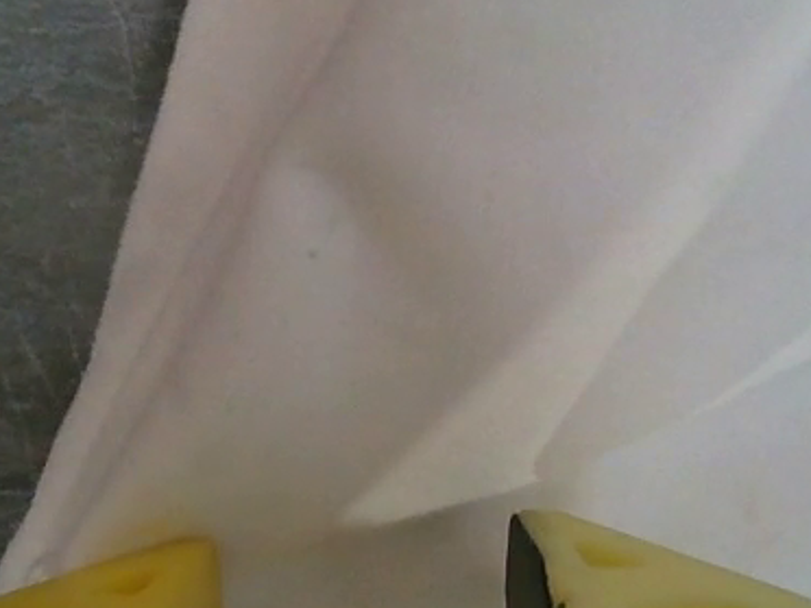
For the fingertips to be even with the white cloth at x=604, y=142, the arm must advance 4.9 cm.
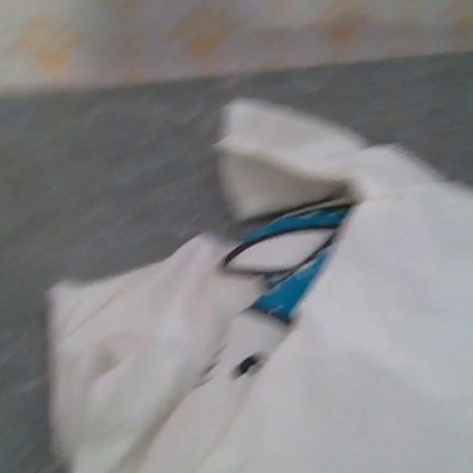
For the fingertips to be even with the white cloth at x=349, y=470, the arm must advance 10.1 cm.
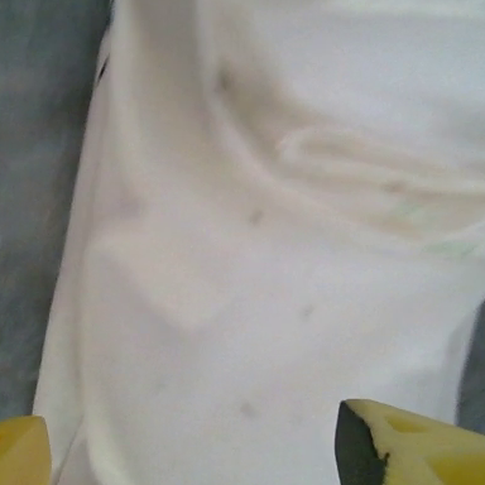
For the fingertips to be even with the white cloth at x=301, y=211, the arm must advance 8.9 cm.
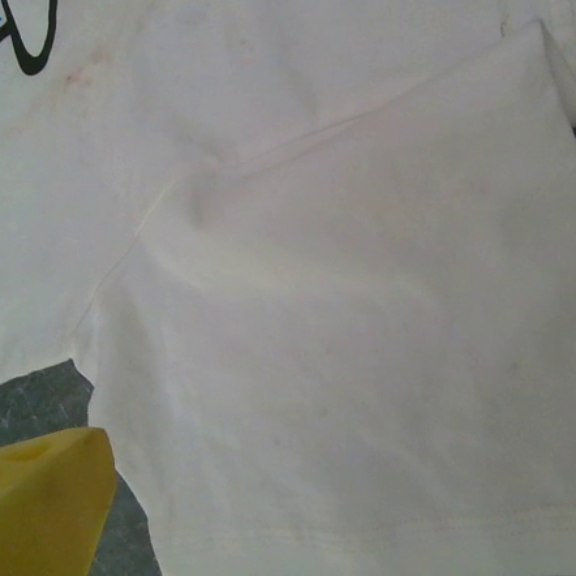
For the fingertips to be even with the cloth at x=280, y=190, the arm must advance 10.6 cm.
